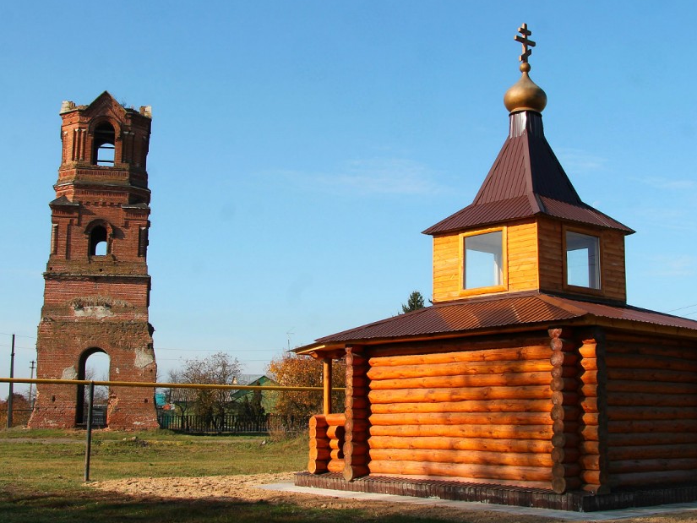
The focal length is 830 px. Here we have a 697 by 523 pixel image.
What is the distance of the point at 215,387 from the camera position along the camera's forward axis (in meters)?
17.3

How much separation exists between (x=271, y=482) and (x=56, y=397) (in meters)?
17.8

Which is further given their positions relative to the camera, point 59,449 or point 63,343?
point 63,343

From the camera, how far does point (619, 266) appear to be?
46.5 feet

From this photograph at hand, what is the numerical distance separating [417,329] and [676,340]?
4085 mm

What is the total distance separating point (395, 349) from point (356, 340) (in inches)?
26.1

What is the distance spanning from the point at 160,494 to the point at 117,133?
77.7 feet

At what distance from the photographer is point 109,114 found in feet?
111

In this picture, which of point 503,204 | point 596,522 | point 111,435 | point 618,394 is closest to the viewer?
point 596,522

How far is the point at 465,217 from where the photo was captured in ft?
47.3

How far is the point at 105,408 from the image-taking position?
39754 mm

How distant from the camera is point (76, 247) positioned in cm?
3250

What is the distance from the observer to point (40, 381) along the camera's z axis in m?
15.2

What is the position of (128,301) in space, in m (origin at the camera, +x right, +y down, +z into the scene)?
(-8.36, 1.51, 31.93)

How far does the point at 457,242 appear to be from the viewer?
14280 millimetres

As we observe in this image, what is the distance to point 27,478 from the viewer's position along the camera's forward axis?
49.8ft

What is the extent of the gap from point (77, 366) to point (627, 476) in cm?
2414

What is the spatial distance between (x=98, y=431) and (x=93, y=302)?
4819mm

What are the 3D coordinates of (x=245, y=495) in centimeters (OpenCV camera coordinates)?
(-159, 361, 1287)

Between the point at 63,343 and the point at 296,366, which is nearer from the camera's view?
the point at 63,343

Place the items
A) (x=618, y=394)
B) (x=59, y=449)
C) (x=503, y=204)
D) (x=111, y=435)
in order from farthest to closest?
(x=111, y=435), (x=59, y=449), (x=503, y=204), (x=618, y=394)

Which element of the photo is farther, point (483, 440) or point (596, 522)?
point (483, 440)

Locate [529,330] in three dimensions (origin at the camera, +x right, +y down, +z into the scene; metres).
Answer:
(2.61, 1.00, 11.86)
